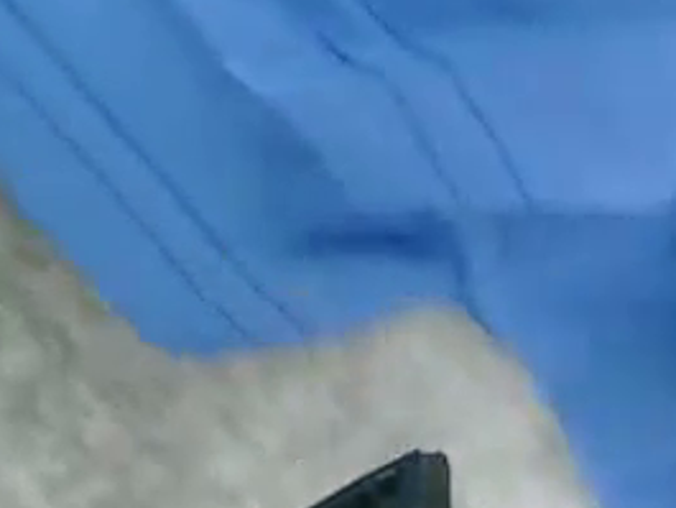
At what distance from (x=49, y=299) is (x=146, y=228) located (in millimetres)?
21

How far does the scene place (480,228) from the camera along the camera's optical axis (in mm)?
149

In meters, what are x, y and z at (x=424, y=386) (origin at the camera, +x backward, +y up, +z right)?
(-0.171, -0.020, 0.013)

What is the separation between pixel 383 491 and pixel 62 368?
0.239ft

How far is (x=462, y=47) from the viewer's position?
0.454ft

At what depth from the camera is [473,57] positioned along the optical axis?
0.454 ft

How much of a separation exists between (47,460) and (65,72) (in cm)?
6.3

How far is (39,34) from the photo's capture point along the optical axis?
0.513ft

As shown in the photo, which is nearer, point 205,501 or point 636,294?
point 636,294

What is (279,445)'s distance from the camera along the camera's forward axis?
0.588ft

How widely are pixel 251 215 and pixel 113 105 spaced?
0.02m

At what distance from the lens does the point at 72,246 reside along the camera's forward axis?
16.9 cm

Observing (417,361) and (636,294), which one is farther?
(417,361)

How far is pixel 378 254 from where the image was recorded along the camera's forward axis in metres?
0.16

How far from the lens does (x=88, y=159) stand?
0.531 feet

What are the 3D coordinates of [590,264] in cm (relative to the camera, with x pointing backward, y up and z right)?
(-14.7, -0.1, 3.3)

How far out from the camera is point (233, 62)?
15.0 cm

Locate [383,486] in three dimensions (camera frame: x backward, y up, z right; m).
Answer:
(-0.123, -0.025, 0.005)

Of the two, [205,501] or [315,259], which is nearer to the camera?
[315,259]

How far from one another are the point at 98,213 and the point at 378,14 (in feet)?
0.17
